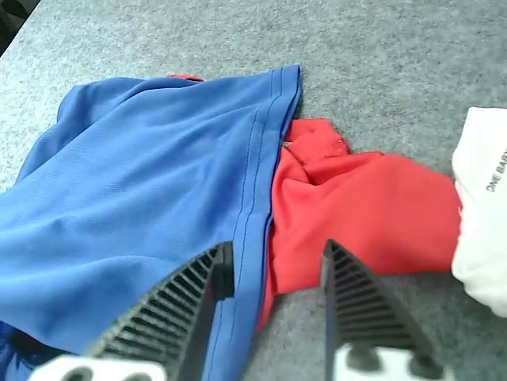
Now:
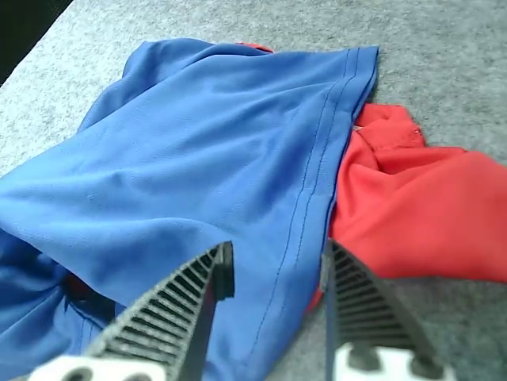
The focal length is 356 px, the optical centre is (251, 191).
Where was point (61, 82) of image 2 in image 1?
[0, 133]
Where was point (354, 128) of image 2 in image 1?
[284, 144]
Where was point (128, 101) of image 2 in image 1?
[64, 146]
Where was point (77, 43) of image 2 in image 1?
[12, 92]
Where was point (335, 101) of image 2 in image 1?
[263, 122]
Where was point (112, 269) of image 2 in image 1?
[58, 318]
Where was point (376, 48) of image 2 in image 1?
[297, 66]
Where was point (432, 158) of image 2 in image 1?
[354, 164]
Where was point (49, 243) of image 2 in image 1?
out of view
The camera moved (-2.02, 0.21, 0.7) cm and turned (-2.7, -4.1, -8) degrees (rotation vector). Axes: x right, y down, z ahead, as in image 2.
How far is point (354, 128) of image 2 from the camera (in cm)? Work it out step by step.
In image 1: (284, 144)
Lens distortion: small
Without the rotation = (284, 144) rotated by (2.7, 4.1, 8) degrees = (318, 133)
Parallax in x = 318 - 354 = -36 px
Pixels from centre = 318 - 251 = 67 px
Depth = (focal length * move right - pixels from centre * move ahead) / parallax = (356 * (-2.02) - 67 * 0.7) / (-36) = (-719.12 - 46.9) / (-36) = -766.02 / (-36) = 21.3 cm
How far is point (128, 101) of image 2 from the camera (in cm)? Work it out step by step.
In image 1: (64, 146)
Lens distortion: small
Without the rotation = (64, 146) rotated by (2.7, 4.1, 8) degrees = (103, 107)
Parallax in x = 103 - 128 = -25 px
Pixels from centre = 103 - 251 = -148 px
Depth = (focal length * move right - pixels from centre * move ahead) / parallax = (356 * (-2.02) - (-148) * 0.7) / (-25) = (-719.12 - (-103.6)) / (-25) = -615.52 / (-25) = 24.6 cm
